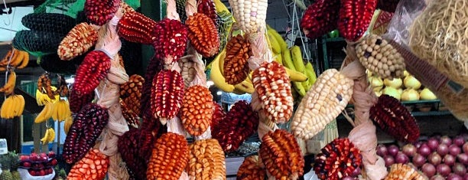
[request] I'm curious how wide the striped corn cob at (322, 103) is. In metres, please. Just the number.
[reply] 0.079
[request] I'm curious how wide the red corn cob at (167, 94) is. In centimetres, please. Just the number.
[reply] 6.4
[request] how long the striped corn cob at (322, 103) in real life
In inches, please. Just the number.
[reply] 6.2
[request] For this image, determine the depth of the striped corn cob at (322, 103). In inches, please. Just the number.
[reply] 62.5
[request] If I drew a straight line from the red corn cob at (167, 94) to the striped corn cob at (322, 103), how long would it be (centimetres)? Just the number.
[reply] 32.0
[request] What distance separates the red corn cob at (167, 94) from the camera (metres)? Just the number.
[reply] 1.581
